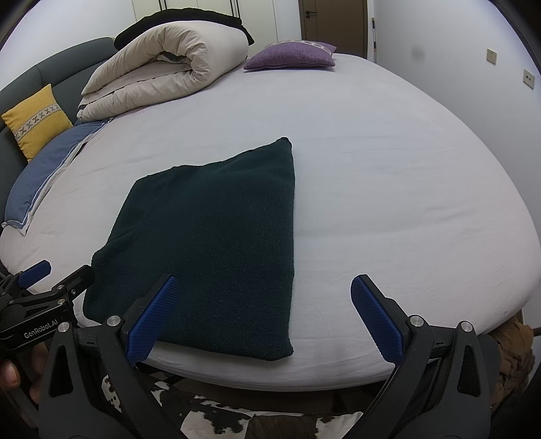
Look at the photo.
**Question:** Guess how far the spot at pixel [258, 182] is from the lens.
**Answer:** 0.236 m

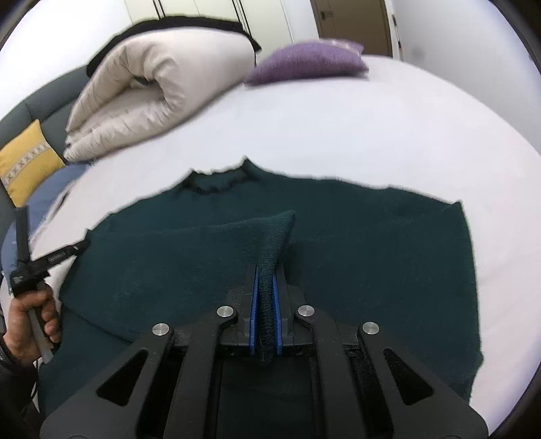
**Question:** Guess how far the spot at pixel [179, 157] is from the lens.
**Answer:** 0.382 m

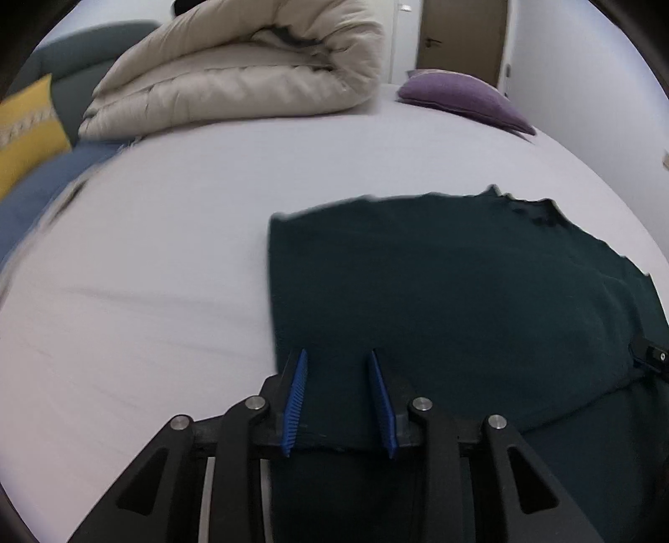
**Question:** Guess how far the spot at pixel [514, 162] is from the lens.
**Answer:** 0.347 m

